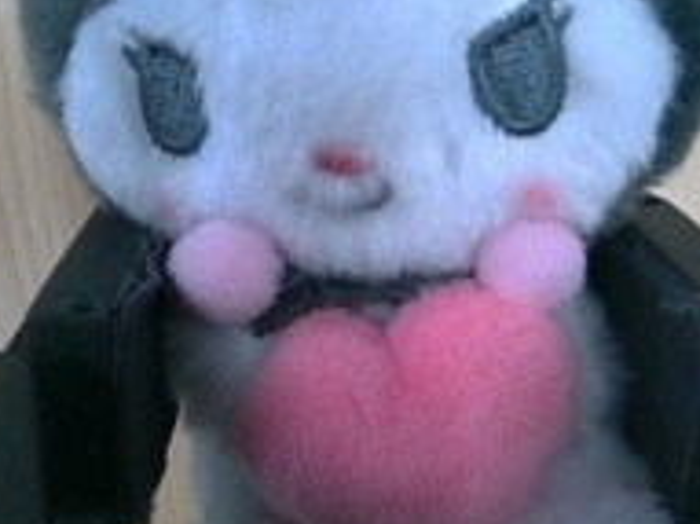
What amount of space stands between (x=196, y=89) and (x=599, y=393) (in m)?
0.05

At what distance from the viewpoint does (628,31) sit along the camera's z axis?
0.237 feet

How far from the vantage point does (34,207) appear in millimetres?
181

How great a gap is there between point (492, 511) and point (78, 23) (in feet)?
0.20

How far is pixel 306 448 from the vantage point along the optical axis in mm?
74

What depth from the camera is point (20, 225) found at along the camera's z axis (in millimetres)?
182

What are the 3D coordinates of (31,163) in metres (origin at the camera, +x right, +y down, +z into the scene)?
(-0.074, -0.023, 0.179)

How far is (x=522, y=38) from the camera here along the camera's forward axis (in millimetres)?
71

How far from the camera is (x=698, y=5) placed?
72 millimetres

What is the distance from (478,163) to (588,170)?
0.01 metres

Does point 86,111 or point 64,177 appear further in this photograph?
point 64,177

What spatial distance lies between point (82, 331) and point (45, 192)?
12.1cm

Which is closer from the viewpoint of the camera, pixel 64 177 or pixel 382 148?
pixel 382 148

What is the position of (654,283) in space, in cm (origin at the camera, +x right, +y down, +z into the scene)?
(3.0, 0.2, 8.1)

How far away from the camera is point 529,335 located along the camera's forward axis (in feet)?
0.25

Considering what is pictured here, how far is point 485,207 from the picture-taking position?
3.02 inches

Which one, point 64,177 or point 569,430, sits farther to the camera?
point 64,177

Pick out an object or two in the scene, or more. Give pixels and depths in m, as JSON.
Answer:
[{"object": "plush toy", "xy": [364, 64], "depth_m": 0.071}]
